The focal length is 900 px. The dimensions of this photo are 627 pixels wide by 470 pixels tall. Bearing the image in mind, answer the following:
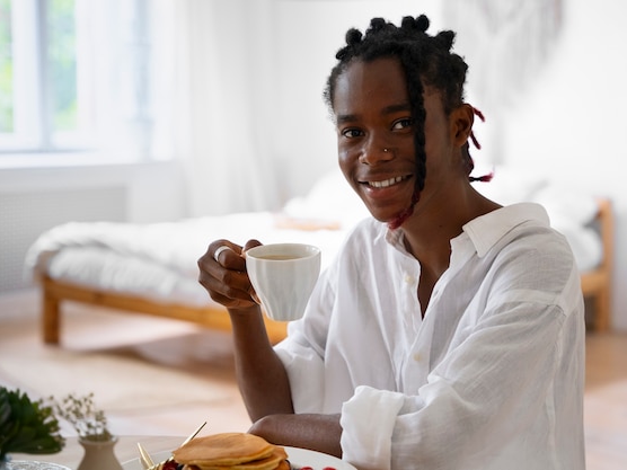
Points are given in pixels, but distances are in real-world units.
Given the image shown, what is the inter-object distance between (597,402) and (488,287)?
88.1 inches

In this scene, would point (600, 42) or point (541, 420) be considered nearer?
point (541, 420)

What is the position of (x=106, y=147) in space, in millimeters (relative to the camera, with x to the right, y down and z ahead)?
(-1206, -513, 5245)

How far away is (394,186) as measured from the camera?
3.73 ft

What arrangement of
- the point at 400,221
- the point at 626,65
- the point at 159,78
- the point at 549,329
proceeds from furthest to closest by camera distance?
1. the point at 159,78
2. the point at 626,65
3. the point at 400,221
4. the point at 549,329

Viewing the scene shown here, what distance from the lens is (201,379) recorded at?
345cm

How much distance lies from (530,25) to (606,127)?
2.00 ft

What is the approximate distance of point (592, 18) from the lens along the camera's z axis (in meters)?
4.17

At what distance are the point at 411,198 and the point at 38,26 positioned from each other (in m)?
4.22

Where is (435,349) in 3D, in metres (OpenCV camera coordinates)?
(0.16, 0.15, 1.18)

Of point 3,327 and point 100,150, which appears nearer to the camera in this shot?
point 3,327

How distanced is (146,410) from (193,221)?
4.82 ft

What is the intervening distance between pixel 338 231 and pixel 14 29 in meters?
2.28

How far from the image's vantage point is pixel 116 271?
3.75m

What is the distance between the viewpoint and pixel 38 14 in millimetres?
4881

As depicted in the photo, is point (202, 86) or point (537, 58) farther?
point (202, 86)

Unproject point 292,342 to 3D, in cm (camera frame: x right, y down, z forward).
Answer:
(-3, 16, 138)

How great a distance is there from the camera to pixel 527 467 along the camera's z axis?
109 cm

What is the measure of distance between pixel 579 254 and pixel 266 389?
2.90 m

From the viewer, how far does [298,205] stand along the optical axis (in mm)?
4652

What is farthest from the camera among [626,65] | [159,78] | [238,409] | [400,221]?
[159,78]

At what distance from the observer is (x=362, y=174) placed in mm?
1137

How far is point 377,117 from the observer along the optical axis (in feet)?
3.63
